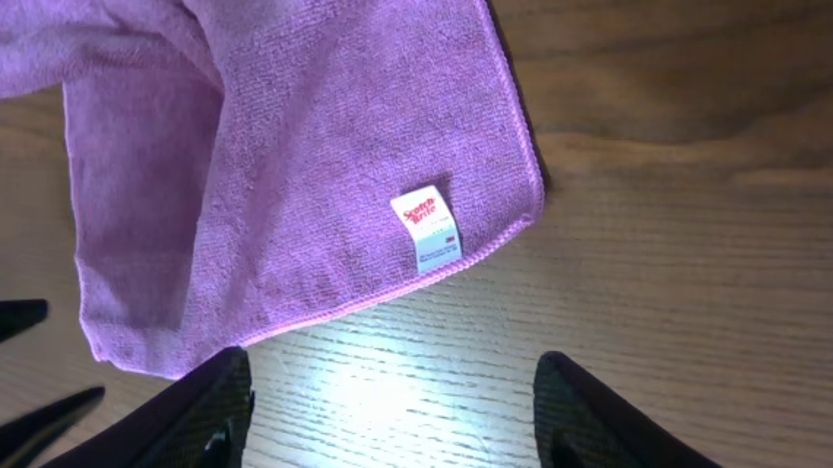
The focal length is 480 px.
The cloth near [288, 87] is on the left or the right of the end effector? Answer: left
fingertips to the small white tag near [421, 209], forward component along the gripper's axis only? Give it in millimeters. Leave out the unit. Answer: 118
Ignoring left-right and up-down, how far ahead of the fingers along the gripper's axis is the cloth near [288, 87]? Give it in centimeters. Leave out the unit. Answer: 13.1
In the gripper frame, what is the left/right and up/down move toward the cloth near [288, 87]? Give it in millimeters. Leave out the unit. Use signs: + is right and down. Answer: -43, -37
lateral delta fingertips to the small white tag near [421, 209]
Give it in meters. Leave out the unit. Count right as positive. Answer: 0.013
